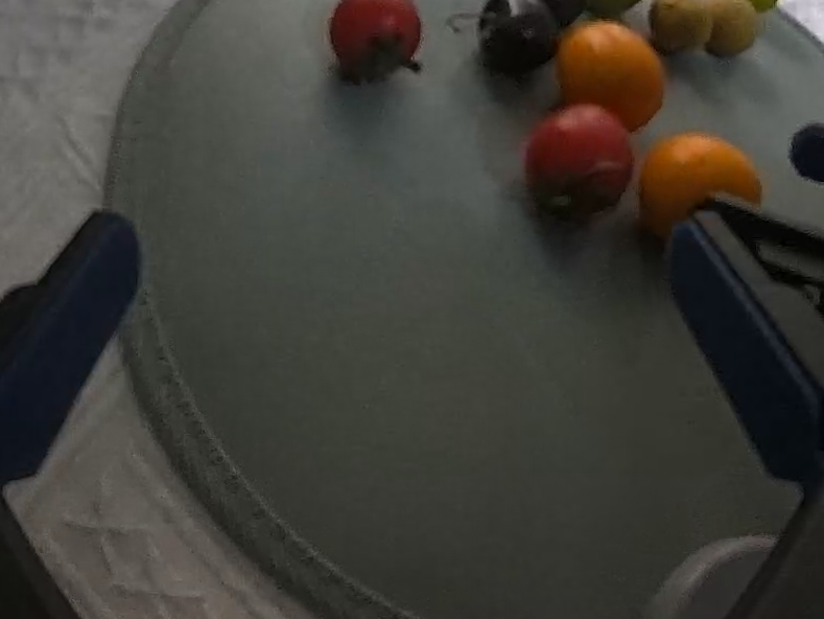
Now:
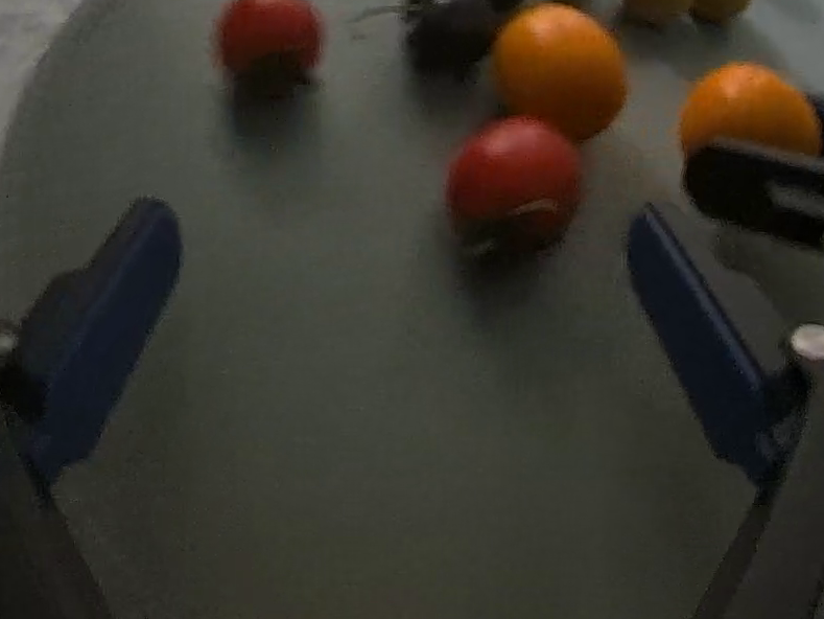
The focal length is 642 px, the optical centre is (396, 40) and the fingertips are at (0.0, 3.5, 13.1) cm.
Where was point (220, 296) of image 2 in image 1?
[332, 235]
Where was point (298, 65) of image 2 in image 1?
[403, 49]
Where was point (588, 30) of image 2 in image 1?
[635, 44]
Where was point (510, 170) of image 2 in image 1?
[582, 140]
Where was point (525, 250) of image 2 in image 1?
[589, 211]
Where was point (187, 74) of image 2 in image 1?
[294, 53]
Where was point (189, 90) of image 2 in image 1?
[297, 66]
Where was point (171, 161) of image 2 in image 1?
[284, 122]
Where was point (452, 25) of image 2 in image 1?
[523, 32]
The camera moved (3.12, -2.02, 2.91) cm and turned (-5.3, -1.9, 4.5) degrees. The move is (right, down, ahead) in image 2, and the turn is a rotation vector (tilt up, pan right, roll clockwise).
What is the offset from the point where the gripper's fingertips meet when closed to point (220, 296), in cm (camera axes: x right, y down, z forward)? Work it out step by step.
In image 1: (332, 235)
Lens distortion: too large to triangulate
Depth ≈ 12.7 cm
Right of the camera ≈ -3.8 cm
Down from the camera ≈ 5.5 cm
From the fingertips = (right, down, depth) - fingertips = (-3.8, 5.5, 12.7) - (0.0, 3.5, 13.1) = (-3.8, 2.0, -0.4) cm
Between the fingers? no
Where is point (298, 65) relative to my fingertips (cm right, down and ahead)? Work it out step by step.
In image 1: (403, 49)
Lens distortion: small
With the camera's turn undone = (403, 49) rotated by (5.3, 1.9, -4.5) degrees = (423, -12)
Disparity in x = 423 - 298 = 125 px
Pixels from centre = 423 - 396 = 27 px
Depth = (focal length · move right - pixels from centre · move ahead) / disparity = (642 · 3.12 - 27 · 2.91) / 125 = (2003.04 - 78.57) / 125 = 1924.47 / 125 = 15.4 cm
Right of the camera = (x - centre x) · depth / focal length = (298 - 396) · 15.4 / 642 = -2.4 cm
Down from the camera = (y - centre y) · depth / focal length = (65 - 40) · 15.4 / 642 = 0.6 cm
From the fingertips = (right, down, depth) - fingertips = (-2.4, 0.6, 15.4) - (0.0, 3.5, 13.1) = (-2.4, -2.9, 2.3) cm
Between the fingers? no
